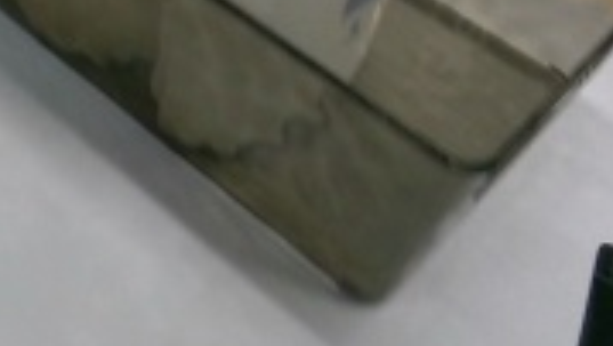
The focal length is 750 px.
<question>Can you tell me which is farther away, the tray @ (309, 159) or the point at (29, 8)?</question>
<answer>The point at (29, 8).</answer>
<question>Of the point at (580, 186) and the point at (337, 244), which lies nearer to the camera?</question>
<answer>The point at (337, 244).</answer>
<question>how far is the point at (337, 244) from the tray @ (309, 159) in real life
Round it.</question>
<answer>0.03 m.</answer>
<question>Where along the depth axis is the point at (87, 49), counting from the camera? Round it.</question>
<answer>0.26 m.</answer>
